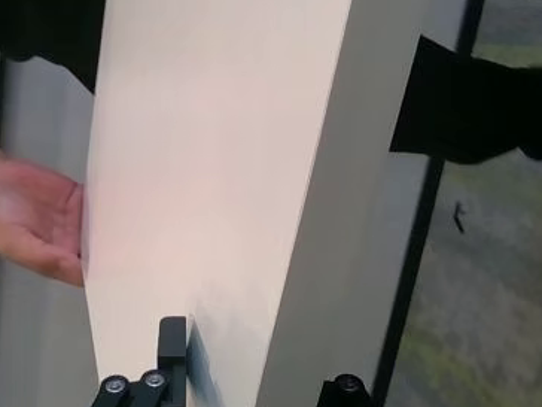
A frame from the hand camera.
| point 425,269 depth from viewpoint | 1.46 m. |
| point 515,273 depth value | 1.19 m. |
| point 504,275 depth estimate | 1.21 m. |
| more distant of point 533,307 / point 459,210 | Point 459,210. |
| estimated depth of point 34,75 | 1.10 m. |
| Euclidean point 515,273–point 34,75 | 1.01 m. |
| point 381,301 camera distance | 1.54 m. |
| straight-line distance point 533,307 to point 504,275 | 0.10 m. |
